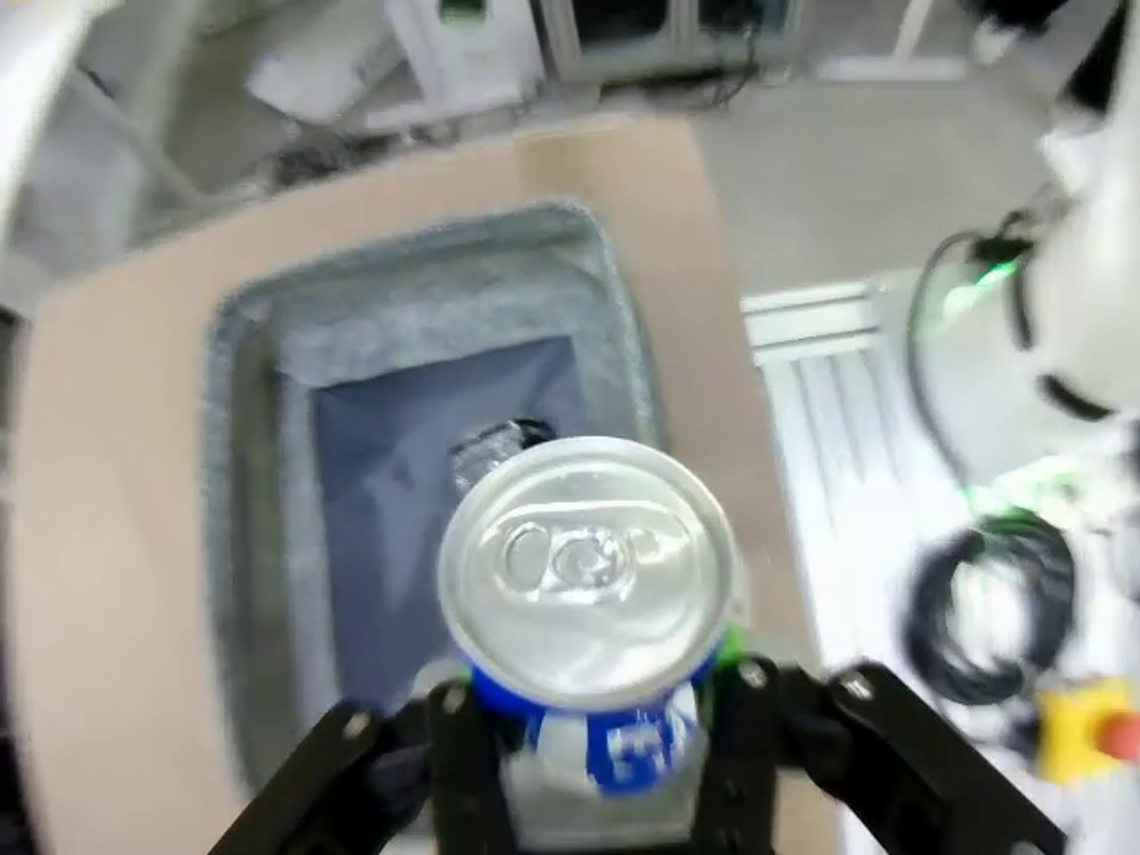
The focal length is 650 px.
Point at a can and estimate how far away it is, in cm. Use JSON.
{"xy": [588, 556], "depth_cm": 10.8}
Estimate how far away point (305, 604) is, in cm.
33.8
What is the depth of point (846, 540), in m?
0.450
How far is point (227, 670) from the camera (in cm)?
26.7
